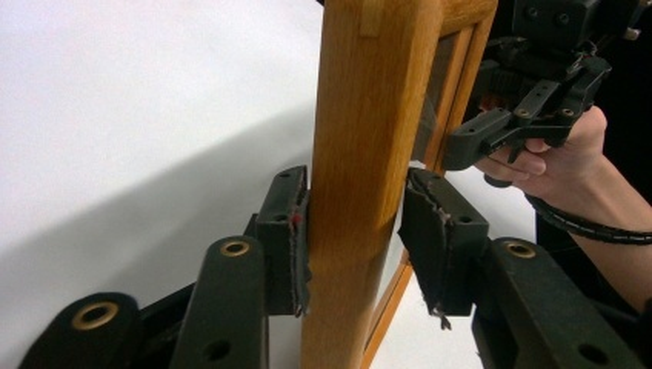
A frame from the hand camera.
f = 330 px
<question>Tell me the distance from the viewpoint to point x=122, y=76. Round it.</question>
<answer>Its depth is about 23cm.</answer>
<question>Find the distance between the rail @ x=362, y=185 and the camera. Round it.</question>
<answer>Roughly 8cm from the viewpoint.</answer>
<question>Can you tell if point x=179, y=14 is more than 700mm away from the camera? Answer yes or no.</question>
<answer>No.</answer>
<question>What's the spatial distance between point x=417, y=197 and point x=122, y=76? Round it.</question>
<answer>They're about 23cm apart.</answer>
